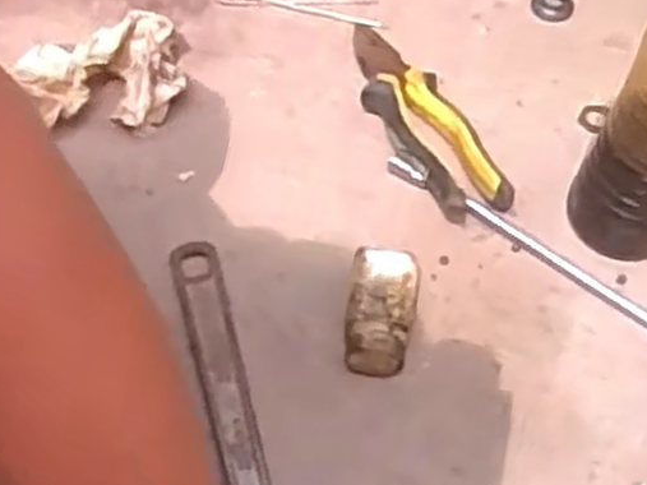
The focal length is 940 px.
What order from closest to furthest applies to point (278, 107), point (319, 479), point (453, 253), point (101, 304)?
point (101, 304), point (319, 479), point (453, 253), point (278, 107)

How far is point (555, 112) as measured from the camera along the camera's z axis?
70.7 cm

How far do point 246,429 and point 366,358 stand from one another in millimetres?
83

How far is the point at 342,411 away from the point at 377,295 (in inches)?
2.89

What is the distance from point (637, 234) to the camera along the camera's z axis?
1.994 ft

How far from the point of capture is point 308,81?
0.72 meters

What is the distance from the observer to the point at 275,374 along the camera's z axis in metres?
0.57

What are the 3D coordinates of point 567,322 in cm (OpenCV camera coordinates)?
(15.8, 5.2, 60.8)

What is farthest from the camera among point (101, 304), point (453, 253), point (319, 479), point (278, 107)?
point (278, 107)

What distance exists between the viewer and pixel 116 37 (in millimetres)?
709

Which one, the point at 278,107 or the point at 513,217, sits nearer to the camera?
the point at 513,217

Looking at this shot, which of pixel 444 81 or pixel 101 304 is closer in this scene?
pixel 101 304

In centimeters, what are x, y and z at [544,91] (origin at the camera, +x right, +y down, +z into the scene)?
(16.4, -11.1, 71.7)

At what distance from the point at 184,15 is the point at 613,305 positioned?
396 millimetres

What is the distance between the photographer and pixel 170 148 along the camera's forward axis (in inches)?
26.81

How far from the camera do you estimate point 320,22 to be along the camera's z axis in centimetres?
76.0

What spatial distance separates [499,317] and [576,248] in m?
0.08

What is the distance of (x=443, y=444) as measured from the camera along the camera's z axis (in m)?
0.56

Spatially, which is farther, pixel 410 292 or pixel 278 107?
pixel 278 107

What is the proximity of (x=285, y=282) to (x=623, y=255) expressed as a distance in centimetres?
22.5

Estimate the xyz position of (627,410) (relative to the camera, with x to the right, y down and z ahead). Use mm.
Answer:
(187, 103, 573)

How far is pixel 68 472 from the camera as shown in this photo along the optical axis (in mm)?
260

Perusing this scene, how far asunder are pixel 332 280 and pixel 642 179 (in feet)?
0.66
